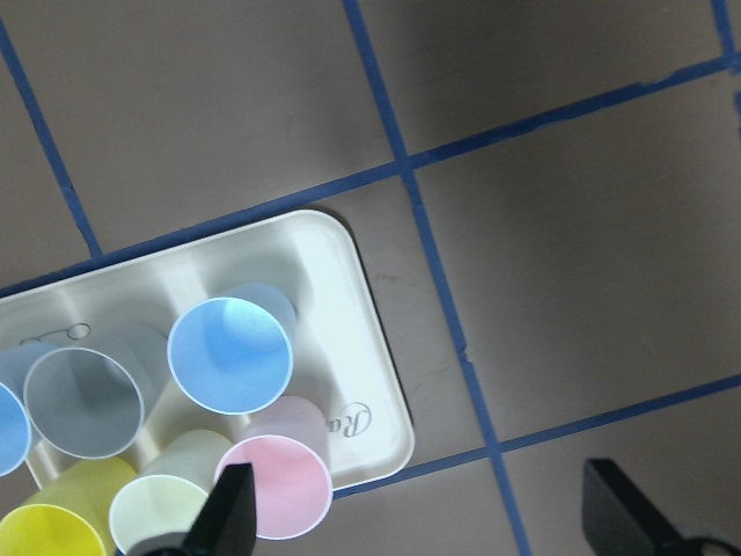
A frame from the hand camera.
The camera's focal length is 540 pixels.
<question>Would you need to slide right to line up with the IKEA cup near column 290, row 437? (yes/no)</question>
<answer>no</answer>
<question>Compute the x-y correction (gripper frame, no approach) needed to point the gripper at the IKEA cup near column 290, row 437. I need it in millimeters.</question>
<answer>left by 67, down by 63</answer>
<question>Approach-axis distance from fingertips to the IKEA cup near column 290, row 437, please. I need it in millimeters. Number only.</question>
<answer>176</answer>
